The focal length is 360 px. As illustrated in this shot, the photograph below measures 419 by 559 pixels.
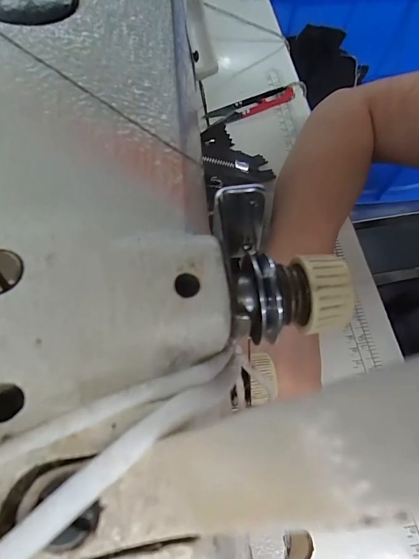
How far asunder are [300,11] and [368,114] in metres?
0.517

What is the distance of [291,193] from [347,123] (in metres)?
0.068

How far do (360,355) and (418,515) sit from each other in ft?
0.349

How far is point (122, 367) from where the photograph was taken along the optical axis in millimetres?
87

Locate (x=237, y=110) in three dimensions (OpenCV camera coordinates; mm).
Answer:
(29, -177, 377)

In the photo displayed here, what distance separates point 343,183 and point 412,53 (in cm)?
69.9

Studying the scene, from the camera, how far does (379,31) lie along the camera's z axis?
68.9 centimetres

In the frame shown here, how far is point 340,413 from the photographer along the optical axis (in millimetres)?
259

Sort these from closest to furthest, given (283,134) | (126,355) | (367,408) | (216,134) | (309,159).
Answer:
(126,355)
(367,408)
(309,159)
(216,134)
(283,134)

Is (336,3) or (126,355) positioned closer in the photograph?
(126,355)

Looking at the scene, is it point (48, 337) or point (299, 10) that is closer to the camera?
point (48, 337)

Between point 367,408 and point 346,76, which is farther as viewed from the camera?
point 346,76

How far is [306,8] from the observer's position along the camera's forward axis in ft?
2.165

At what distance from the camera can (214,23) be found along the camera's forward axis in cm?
40.4

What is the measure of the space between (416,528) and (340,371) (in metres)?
0.104

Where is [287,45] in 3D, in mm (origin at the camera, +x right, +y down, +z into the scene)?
(95, -286, 440)

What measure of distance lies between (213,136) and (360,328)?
0.711ft

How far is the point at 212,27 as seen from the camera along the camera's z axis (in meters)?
0.413

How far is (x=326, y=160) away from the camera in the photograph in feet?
0.905

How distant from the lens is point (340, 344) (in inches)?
10.97

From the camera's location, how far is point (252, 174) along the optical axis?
32.0 cm

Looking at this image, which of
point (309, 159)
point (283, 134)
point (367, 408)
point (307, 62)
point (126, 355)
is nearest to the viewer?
point (126, 355)

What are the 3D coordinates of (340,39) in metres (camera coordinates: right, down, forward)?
(0.230, -0.424, 0.634)
